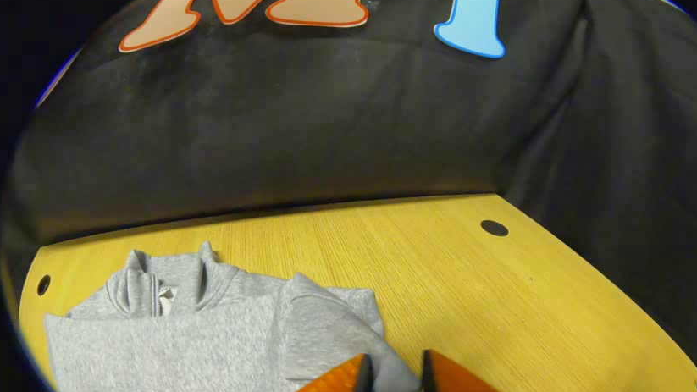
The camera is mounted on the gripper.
How far does the wooden table at pixel <521, 306> lie from the point of view of this shot?
A) 9.3 inches B) 17.6 inches
A) 9.3 inches
Answer this for the image: the point at <508, 210> closer to the camera than the point at <373, 139>?
A) Yes B) No
B) No
Estimate depth: the point at <256, 208>.
A) 25.4 inches B) 15.2 inches C) 70.6 inches D) 42.3 inches
B) 15.2 inches
Give me the depth of the point at <587, 303>.
A) 9.1 inches B) 14.0 inches C) 21.6 inches D) 5.9 inches
A) 9.1 inches
The point at <318, 236> closer than 20 inches to the lens?
A) Yes B) No
A) Yes
Which is nearer to us in this shot, the point at <553, 350> or the point at <616, 151>?
A) the point at <553, 350> B) the point at <616, 151>
A) the point at <553, 350>
how far away is the wooden table at pixel <521, 306> from the point at <256, 208>
A) 7.4 inches B) 30.9 inches C) 15.1 inches D) 3.6 inches
C) 15.1 inches
